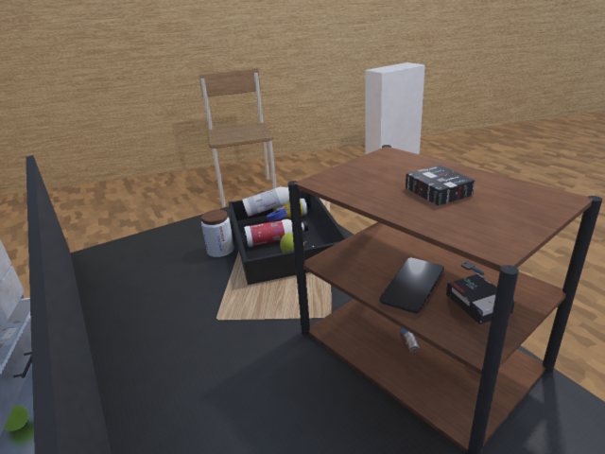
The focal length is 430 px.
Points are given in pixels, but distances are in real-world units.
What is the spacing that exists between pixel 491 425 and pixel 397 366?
7.76 inches

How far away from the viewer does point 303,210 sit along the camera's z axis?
4.867ft

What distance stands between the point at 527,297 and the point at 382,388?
31.8 cm

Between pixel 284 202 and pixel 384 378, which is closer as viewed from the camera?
pixel 384 378

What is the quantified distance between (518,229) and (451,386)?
14.66 inches

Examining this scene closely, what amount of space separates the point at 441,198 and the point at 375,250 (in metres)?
0.27

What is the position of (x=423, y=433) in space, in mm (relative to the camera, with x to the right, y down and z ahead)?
(212, 363, 763)

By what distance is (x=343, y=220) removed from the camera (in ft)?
9.14

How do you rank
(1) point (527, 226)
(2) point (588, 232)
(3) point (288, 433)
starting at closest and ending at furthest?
(1) point (527, 226) → (2) point (588, 232) → (3) point (288, 433)

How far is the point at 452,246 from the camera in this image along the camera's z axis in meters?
0.59

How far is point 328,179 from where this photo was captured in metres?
0.83

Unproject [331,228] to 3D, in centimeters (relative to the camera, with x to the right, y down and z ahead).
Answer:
(9.0, 0.4, 134.9)

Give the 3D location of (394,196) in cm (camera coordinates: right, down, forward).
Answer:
(15.9, -5.3, 74.6)

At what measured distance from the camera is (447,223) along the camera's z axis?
65.0 centimetres

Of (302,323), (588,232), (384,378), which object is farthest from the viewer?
(302,323)

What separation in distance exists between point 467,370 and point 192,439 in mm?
544

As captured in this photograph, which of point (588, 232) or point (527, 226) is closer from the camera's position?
point (527, 226)

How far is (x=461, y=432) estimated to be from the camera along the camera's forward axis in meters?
0.75

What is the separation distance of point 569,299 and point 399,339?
0.34 m

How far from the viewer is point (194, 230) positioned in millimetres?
1492

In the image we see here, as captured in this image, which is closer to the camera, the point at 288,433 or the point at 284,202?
the point at 288,433

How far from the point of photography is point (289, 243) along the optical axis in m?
1.25

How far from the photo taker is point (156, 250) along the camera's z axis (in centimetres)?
139.1
